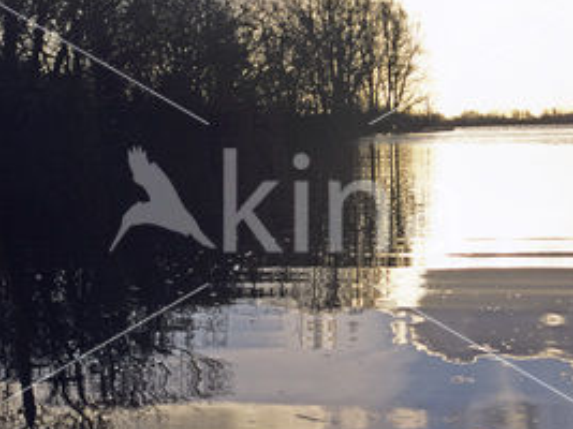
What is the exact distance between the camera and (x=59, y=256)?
641 inches

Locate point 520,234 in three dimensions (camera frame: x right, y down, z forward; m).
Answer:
(3.87, 0.34, 19.37)

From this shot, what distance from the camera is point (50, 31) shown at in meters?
32.6

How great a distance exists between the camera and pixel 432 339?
9.66 metres

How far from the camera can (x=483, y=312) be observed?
11.2 metres

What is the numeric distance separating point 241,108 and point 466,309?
25.3m

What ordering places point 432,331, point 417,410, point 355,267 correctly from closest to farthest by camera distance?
point 417,410 < point 432,331 < point 355,267

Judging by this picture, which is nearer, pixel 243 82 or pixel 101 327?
pixel 101 327

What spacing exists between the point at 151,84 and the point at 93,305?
71.3ft

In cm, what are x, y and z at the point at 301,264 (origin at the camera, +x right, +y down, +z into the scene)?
(20, 67, 1558)

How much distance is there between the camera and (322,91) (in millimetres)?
71740

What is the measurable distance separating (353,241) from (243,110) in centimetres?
1800

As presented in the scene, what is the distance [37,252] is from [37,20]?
1725 centimetres

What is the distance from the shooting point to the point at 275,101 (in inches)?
1744

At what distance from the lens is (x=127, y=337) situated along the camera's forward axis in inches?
391

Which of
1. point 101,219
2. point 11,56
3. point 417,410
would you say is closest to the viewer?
point 417,410

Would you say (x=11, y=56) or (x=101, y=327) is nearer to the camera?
(x=101, y=327)

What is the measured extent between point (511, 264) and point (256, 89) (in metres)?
24.1

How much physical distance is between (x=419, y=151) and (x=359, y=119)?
17.6 ft

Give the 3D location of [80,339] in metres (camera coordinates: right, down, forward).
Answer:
(-1.72, 1.05, 9.80)

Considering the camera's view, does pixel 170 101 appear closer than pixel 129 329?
No

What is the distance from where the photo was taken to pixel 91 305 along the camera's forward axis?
11.8m

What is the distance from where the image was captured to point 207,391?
792 centimetres
